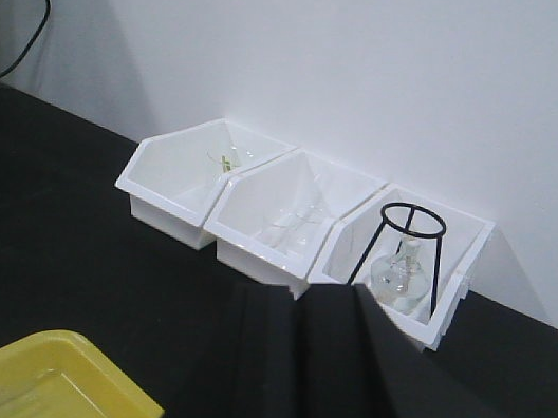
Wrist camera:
How far off is the surface at (114, 140) from whoever took this picture in mm?
Answer:
1032mm
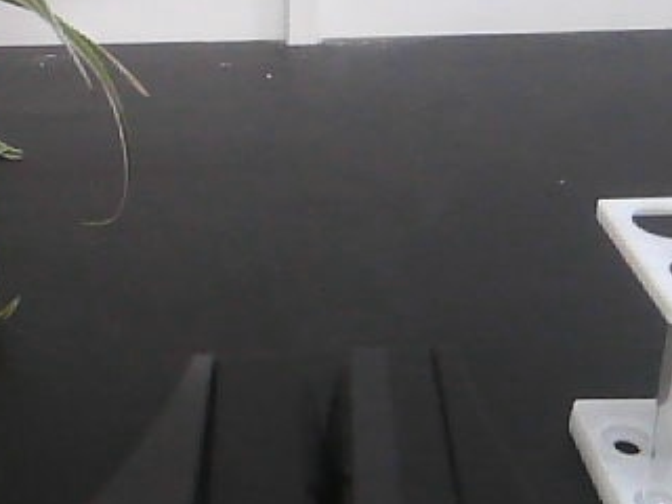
How far off is the surface at (591, 143) from whoever took this picture in mm?
Answer:
655mm
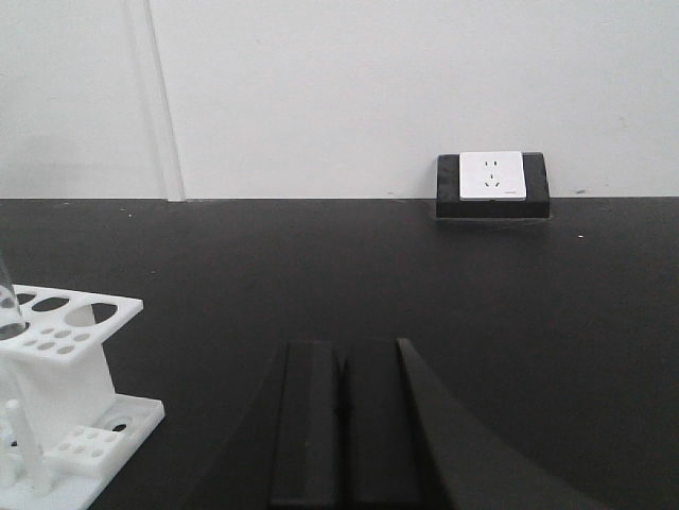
How far off is the rack located at (66, 319) from whoever took this picture in mm?
Answer:
343mm
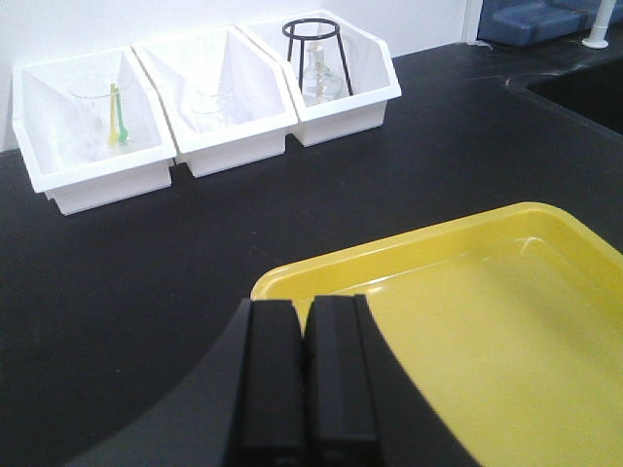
How far off is the yellow tray located at (506, 332) from whoever took this picture in mm?
Answer:
420mm
